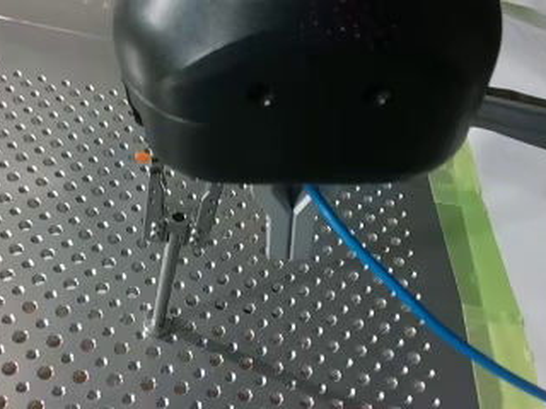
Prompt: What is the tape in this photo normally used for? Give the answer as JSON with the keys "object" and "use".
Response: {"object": "tape", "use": "sticking things down or marking and covering edges"}

Prompt: Please determine whether the green tape seen at <475, 256> is closer to the camera than the spot seen at <176, 218>. (yes/no)
Response: No

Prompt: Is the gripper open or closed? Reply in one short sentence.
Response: The gripper looks closed.

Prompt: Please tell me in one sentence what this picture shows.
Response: A black device with grey gripper fingers hangs over a metal surface full of round holes, with a thin metal post on the left, a blue cable on the right and green tape along the edge.

